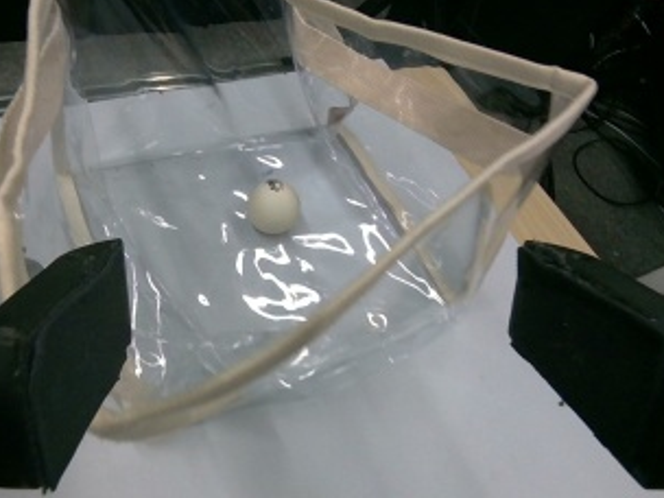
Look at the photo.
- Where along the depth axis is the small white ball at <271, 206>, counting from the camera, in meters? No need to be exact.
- About 0.36 meters.
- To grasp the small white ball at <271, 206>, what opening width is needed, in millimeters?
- About 40 millimeters.
